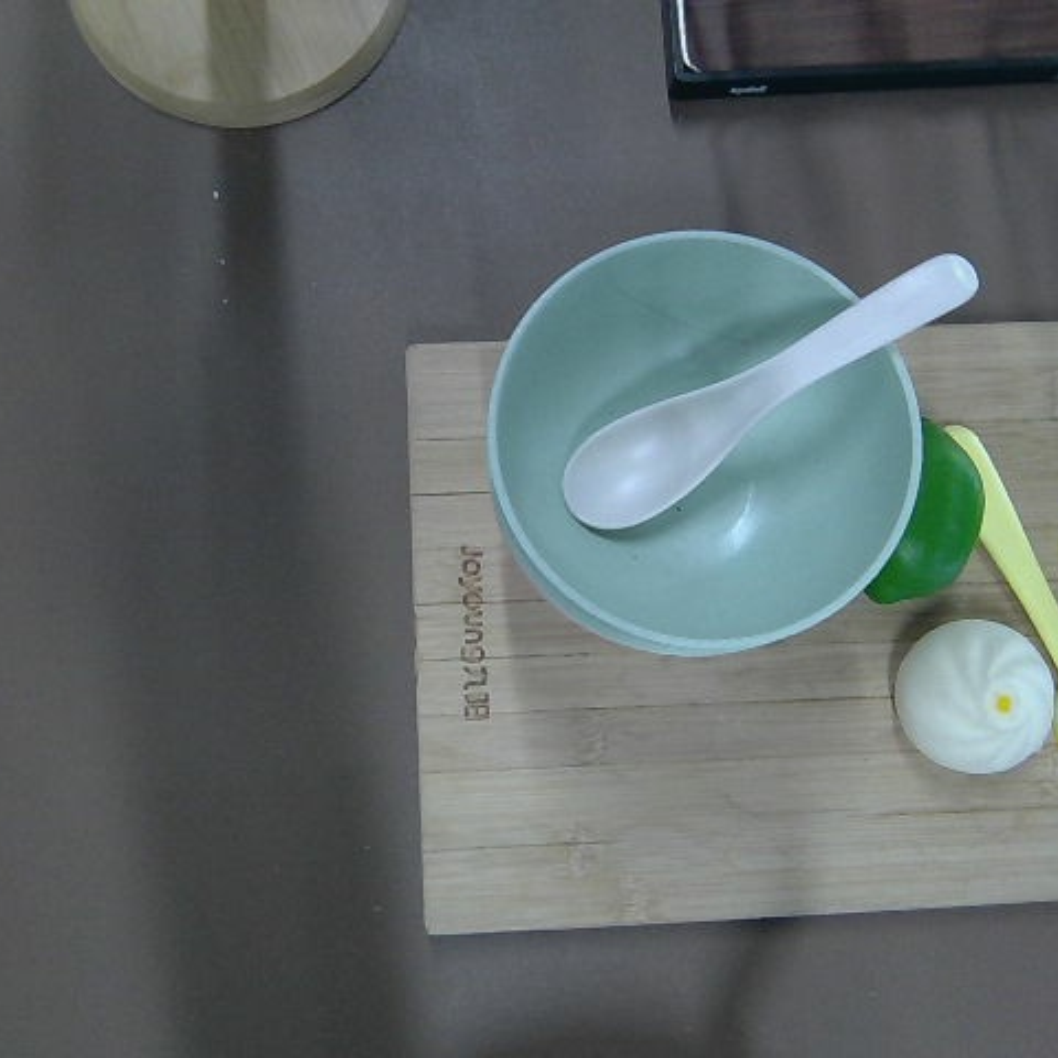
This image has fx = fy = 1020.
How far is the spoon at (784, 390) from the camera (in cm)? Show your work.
Physical size ≈ 14.5 cm
Endpoints: (567, 503), (972, 294)
Apparent size = sqrt((972 - 567)^2 + (503 - 294)^2) = 456 px
Distance from the camera = focal length * physical size / apparent size = 1020 * 14.5 / 456 = 32.4 cm
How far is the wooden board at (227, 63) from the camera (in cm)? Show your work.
Physical size ≈ 11.6 cm
Endpoints: (102, 63), (375, 63)
Apparent size = 375 - 102 = 273 px
Distance from the camera = focal length * physical size / apparent size = 1020 * 11.6 / 273 = 43.3 cm
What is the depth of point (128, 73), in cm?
43.2
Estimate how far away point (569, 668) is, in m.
0.413
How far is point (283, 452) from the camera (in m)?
0.427
